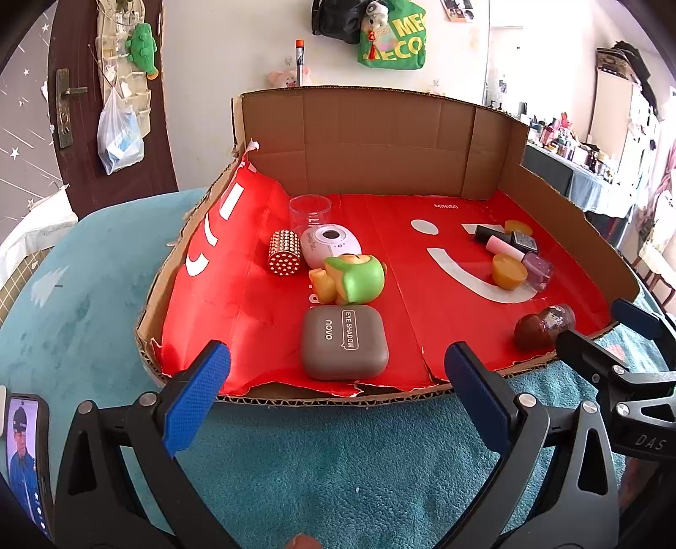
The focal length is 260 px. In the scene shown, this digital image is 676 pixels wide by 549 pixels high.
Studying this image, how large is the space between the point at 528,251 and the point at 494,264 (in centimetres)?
6.6

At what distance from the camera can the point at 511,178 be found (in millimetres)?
291

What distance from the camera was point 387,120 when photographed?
0.26 metres

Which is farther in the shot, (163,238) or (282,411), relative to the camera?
(163,238)

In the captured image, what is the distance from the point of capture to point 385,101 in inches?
9.73

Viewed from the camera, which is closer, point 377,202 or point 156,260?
point 156,260

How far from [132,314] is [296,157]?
24.1 centimetres

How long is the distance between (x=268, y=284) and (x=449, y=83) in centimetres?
150.3

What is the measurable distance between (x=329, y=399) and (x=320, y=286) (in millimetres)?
80

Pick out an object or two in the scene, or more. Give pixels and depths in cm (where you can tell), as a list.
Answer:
- clear cup (310, 211)
- phone (23, 455)
- white round gadget (330, 244): 19.7 cm
- green duck toy (354, 282): 15.6 cm
- grey eye-shadow case (344, 341): 13.7 cm
- door (72, 105)

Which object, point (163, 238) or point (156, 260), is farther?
point (163, 238)

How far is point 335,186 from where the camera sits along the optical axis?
1.032 ft

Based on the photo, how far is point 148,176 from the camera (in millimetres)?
898

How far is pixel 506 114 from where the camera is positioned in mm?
243

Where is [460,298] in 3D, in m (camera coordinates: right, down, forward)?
(0.099, 0.023, 0.189)

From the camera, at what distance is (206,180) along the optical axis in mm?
1267

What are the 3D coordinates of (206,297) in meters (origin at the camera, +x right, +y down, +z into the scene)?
(-0.082, 0.018, 0.151)

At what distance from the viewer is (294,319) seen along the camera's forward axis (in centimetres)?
17.2
